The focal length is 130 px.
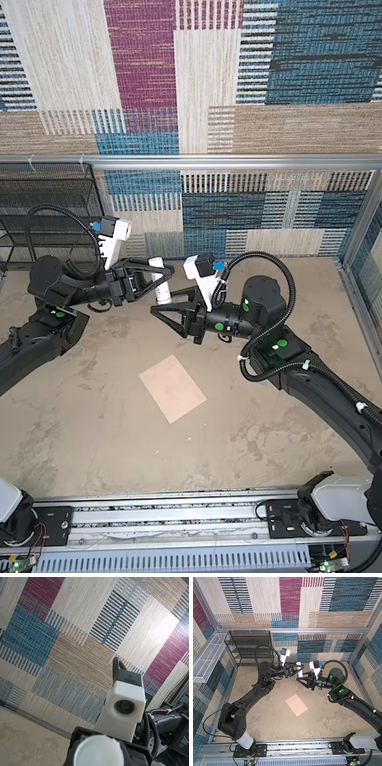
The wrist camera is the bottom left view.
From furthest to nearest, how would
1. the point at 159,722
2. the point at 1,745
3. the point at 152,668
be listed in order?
1. the point at 152,668
2. the point at 1,745
3. the point at 159,722

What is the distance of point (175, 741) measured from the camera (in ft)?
1.313

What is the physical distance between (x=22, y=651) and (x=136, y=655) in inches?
22.53

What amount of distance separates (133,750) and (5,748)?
52.7 centimetres

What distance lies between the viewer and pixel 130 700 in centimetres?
12.7

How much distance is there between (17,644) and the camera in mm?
637

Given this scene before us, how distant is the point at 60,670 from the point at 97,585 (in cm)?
41.2

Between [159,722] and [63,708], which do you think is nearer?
[159,722]

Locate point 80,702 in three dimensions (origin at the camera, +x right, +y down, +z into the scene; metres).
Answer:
(-0.080, 0.163, 0.724)

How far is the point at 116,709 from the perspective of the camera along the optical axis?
140 mm

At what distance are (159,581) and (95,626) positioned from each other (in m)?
0.350

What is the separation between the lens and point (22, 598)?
0.591m

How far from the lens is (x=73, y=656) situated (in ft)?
2.169

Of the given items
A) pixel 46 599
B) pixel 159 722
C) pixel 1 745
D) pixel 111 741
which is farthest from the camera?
pixel 46 599

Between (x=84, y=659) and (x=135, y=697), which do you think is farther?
(x=84, y=659)

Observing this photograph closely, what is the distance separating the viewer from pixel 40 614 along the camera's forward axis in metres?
0.609

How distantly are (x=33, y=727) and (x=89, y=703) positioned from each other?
0.296m

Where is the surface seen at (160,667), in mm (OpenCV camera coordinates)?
(368, -21, 707)

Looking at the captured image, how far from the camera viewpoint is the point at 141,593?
605mm

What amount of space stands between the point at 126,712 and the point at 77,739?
0.075m

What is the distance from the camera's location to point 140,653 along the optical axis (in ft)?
2.218

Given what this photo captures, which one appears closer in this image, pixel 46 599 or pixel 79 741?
pixel 79 741

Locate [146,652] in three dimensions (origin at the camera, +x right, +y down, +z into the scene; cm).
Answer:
(27.1, -9.6, 67.7)
